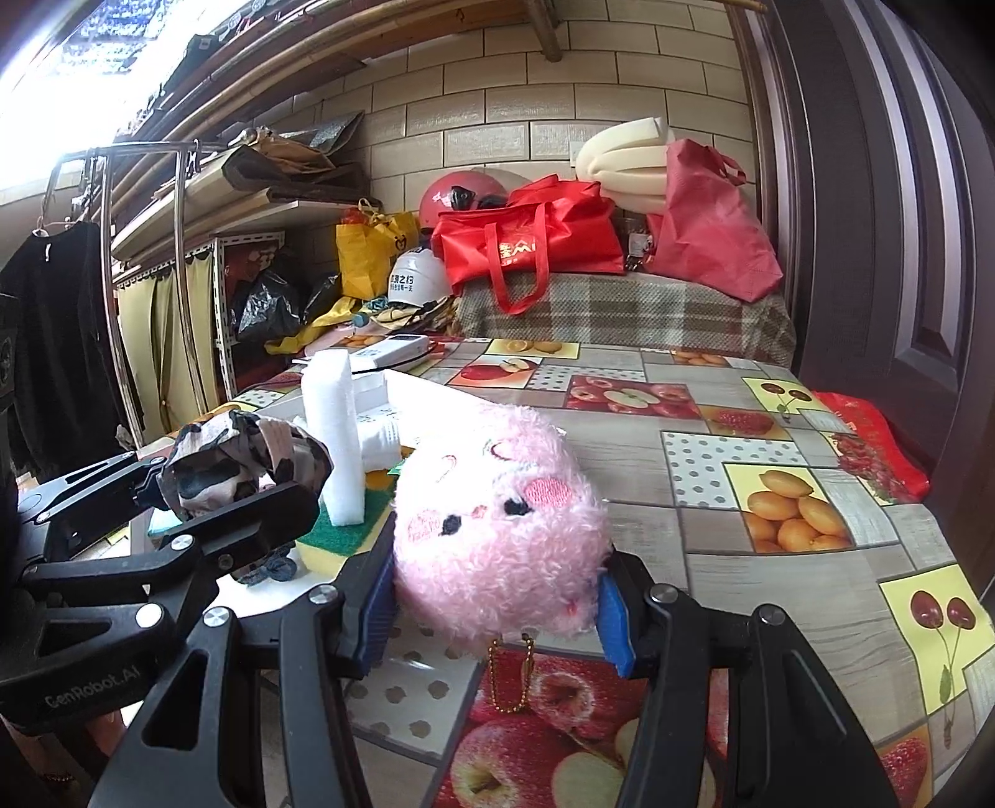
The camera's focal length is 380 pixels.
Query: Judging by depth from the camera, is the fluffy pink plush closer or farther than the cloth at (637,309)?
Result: Closer
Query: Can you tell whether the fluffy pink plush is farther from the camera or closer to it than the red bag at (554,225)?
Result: Closer
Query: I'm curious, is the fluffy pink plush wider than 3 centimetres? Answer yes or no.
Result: Yes
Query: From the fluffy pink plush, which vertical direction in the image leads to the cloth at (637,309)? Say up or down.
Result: Up
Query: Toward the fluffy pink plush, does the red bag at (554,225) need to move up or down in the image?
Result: Down
